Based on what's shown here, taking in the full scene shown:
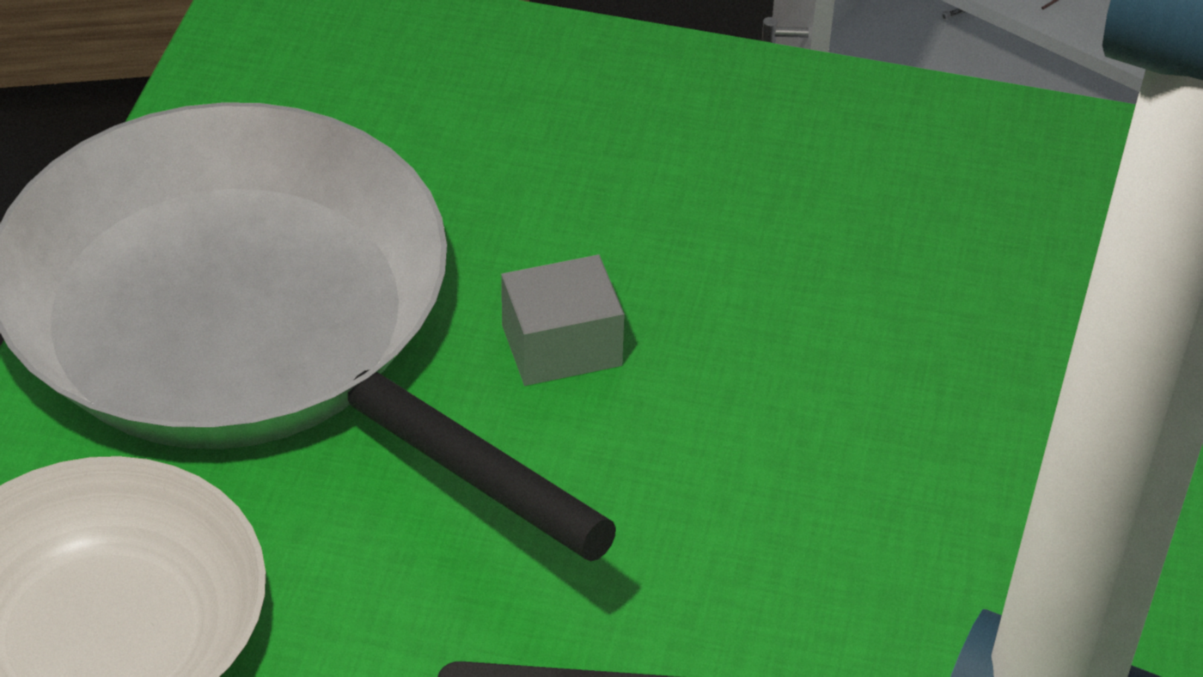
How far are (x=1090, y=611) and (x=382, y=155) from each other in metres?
0.603

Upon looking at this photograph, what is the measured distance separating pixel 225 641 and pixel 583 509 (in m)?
0.180

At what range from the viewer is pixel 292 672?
115.1cm

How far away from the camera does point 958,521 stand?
122.2 centimetres

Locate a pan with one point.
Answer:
(245, 290)

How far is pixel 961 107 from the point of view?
1435mm

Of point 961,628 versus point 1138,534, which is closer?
point 1138,534

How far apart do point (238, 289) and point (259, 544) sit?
0.204 meters

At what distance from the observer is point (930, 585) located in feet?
3.917

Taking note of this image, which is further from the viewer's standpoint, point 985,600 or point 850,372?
point 850,372

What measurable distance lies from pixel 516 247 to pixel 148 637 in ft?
1.050

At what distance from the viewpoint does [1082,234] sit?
136.4cm

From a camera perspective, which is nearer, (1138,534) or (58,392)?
(1138,534)

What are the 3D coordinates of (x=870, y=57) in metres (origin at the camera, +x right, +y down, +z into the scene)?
(0.261, -0.272, 2.350)

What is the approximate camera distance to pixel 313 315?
1.304 m

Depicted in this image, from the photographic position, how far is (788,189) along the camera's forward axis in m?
1.384

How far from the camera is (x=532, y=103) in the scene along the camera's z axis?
4.690 ft

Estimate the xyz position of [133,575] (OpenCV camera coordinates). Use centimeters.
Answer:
(-22.8, 11.5, 118.3)
